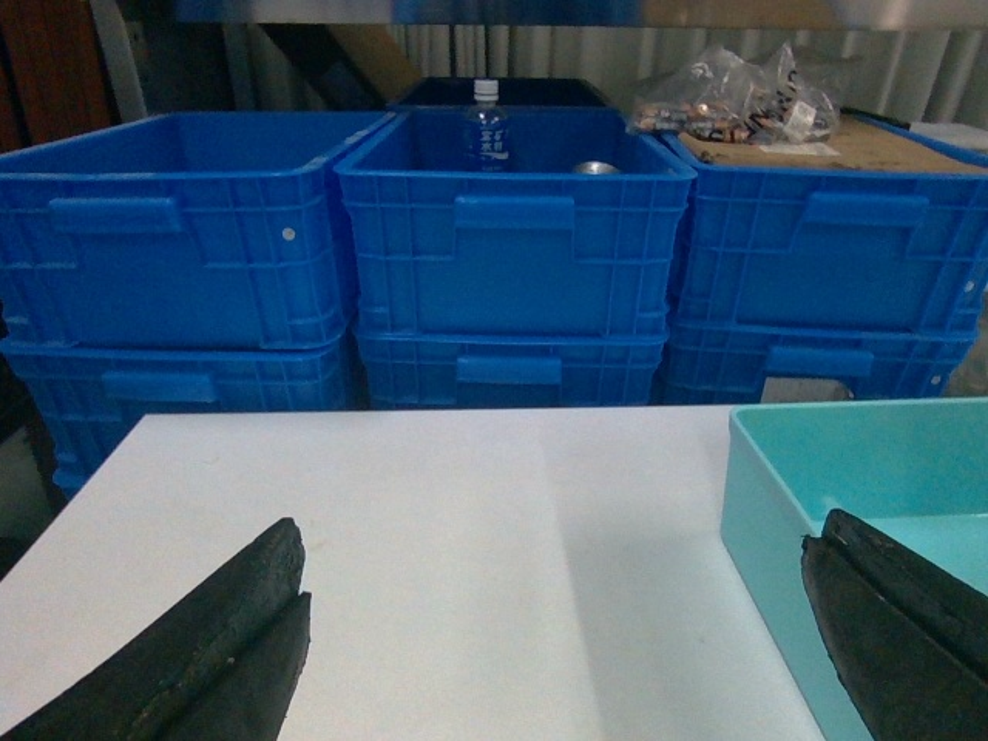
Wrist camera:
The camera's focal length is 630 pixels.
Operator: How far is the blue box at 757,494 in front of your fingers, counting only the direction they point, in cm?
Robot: 21.2 centimeters
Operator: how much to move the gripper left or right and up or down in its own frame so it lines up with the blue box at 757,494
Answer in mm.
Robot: 140 millimeters to the right, then 174 millimeters down
